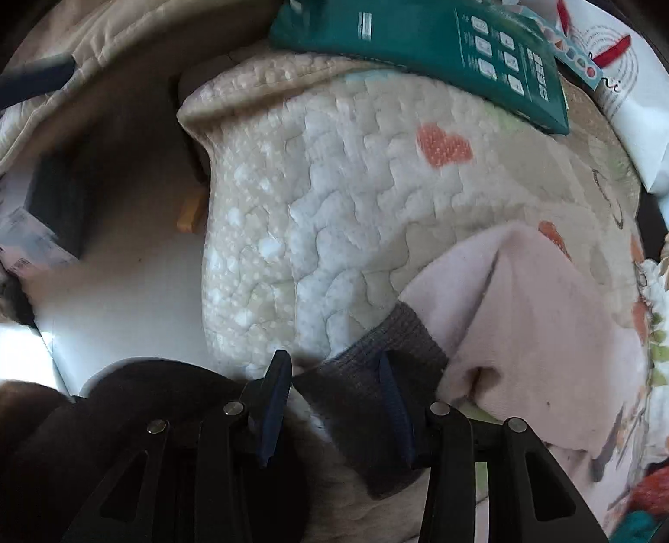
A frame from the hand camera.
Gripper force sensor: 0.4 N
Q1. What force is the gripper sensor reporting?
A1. The gripper force sensor reports 0.4 N.

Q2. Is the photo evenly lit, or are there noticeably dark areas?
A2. The lighting is uneven, with dim, dark areas especially toward the lower left.

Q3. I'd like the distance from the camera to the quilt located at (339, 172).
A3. 15.5 centimeters.

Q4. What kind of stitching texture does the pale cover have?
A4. It has wavy quilted stitching that makes a puffy, bumpy surface.

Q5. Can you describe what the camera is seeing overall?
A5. A pale quilted cover fills the middle of the view, with a crumpled light pink and dark grey piece of fabric lying on it. A green package and a white item with red details lie near the top, and dark gripper jaws reach in from the bottom. A light floor with a few objects on it shows at the left.

